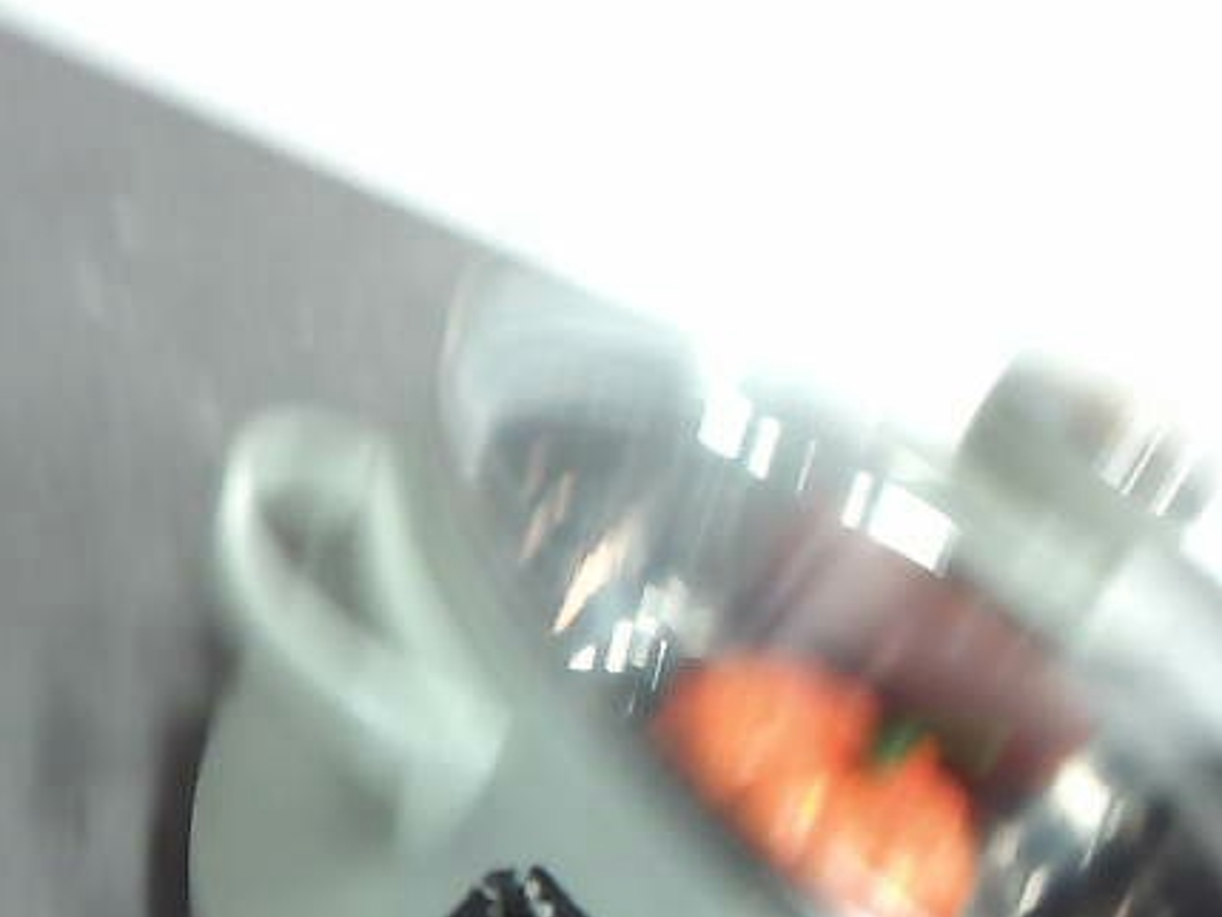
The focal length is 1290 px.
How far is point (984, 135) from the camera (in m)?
0.837
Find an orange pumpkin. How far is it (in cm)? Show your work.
Location: (824, 787)
Edges: (692, 668), (965, 905)
Size in pixels = sqrt((965 - 692)^2 + (905 - 668)^2) = 362 px
Real size ≈ 8.3 cm
Distance = focal length * real size / size in pixels = 1290 * 8.3 / 362 = 29.6 cm
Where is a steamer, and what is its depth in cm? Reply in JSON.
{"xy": [357, 909], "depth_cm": 22.7}
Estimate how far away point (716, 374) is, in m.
0.333
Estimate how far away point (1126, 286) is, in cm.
88.2
